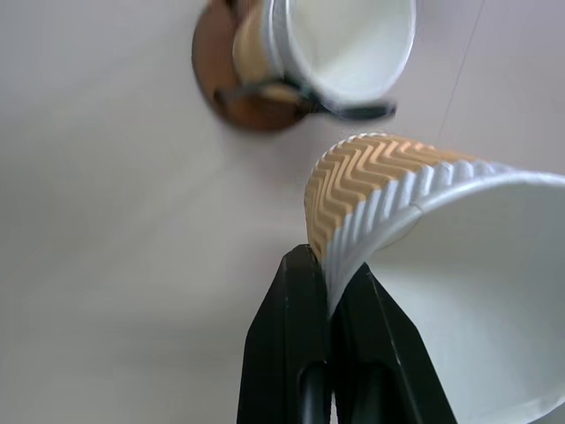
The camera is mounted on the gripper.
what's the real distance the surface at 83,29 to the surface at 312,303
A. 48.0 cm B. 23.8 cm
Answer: B
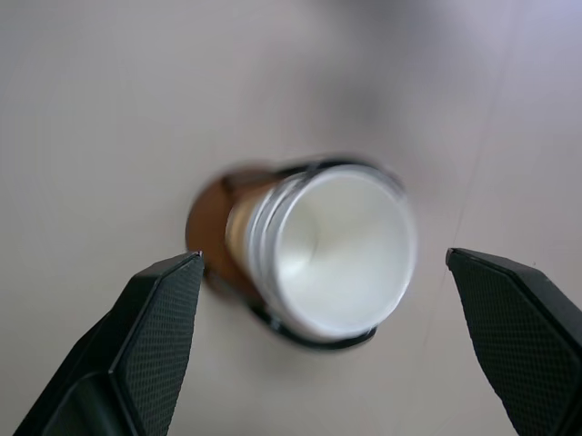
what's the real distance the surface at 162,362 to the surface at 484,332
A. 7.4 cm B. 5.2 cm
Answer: A
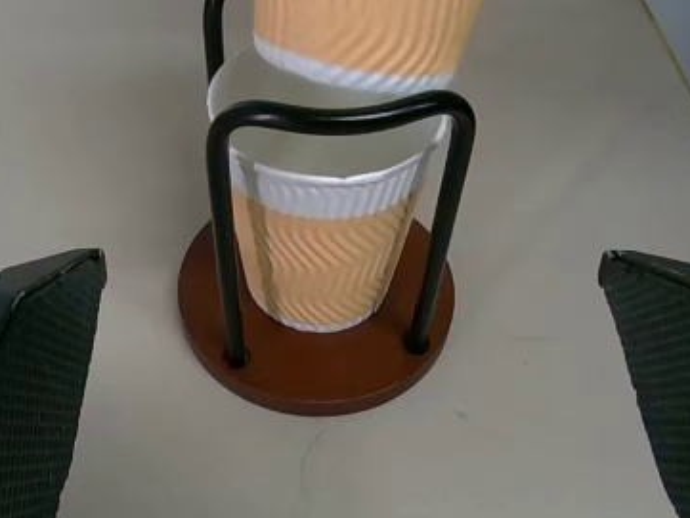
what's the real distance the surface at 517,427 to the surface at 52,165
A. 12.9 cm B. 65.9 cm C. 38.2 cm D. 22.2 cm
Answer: D
